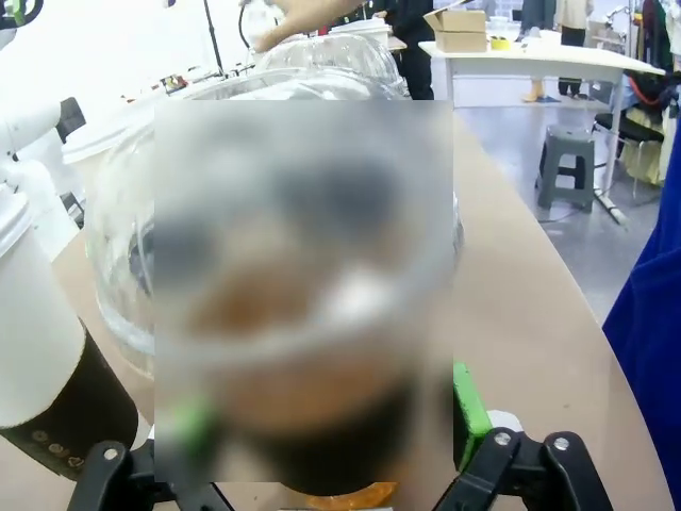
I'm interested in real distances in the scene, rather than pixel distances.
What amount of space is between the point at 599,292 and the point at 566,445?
1.641 metres

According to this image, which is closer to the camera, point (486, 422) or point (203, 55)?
point (486, 422)

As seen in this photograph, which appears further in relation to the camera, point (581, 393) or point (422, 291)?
point (581, 393)

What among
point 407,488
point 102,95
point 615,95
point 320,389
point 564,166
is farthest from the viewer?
point 102,95

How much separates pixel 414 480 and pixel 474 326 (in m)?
0.113

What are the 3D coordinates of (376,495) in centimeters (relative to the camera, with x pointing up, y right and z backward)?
(-10.6, 1.6, -15.6)

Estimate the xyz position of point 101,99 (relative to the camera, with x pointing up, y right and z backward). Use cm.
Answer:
(146.9, -211.7, -272.5)

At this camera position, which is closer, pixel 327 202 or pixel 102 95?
pixel 327 202

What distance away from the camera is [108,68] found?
2.697 metres

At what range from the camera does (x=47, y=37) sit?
6.709ft

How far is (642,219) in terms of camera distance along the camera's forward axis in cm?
168.6

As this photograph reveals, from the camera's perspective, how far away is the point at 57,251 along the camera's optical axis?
0.628 meters

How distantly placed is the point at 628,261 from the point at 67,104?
3.804 meters

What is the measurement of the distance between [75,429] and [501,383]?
0.224 meters

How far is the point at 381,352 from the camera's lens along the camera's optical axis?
102 mm

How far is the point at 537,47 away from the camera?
1.422 m

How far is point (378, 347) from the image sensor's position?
0.101 metres

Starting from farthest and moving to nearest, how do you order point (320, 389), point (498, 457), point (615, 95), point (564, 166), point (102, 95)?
point (102, 95) → point (564, 166) → point (615, 95) → point (320, 389) → point (498, 457)

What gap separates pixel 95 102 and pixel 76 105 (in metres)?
0.278

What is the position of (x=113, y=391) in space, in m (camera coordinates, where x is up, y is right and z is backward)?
(-0.063, -0.114, -0.163)

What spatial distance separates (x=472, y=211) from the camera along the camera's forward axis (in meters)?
0.356

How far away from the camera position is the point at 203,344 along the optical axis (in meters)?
0.094

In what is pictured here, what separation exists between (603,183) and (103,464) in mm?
2496
